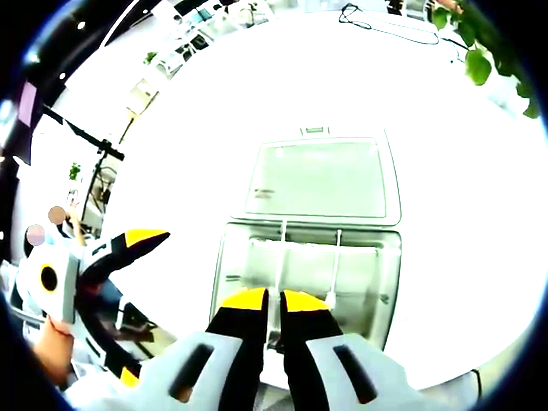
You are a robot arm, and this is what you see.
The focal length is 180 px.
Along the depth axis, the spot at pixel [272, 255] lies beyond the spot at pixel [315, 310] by 11.2 cm.
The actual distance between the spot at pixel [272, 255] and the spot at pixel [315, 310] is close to 11.4 cm.
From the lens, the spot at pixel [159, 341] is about 87.7 cm away.
